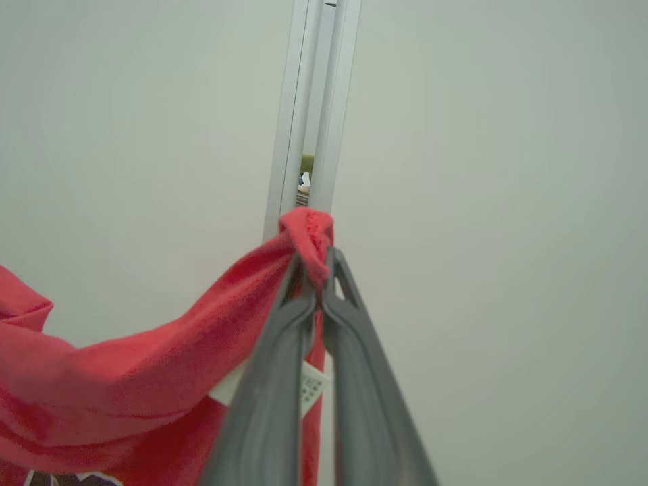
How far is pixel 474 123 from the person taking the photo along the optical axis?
1.409 feet

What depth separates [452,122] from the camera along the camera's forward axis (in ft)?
1.418

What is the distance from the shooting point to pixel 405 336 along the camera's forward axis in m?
0.437

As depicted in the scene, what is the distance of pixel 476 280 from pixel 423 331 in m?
0.095

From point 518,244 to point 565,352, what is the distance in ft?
0.501

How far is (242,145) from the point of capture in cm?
45.2

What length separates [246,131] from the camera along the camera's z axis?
0.452m

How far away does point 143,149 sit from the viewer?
46.2 cm

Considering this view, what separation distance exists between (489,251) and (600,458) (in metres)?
0.309

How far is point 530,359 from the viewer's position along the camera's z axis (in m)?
0.422

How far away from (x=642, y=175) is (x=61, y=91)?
81.3 cm

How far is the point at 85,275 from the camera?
0.467m

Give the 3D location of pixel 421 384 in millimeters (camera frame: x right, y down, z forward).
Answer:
(129, 187, 436)

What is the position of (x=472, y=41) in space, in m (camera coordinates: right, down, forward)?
(0.196, -0.268, 0.429)

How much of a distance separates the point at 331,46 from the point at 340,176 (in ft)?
0.546

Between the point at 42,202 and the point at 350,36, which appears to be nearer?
the point at 350,36

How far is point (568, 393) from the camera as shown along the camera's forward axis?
0.418 metres

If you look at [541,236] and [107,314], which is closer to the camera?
[541,236]

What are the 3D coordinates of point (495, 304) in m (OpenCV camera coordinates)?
(0.222, 0.079, 0.426)

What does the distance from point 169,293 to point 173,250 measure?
61 mm

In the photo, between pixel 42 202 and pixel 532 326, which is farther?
pixel 42 202
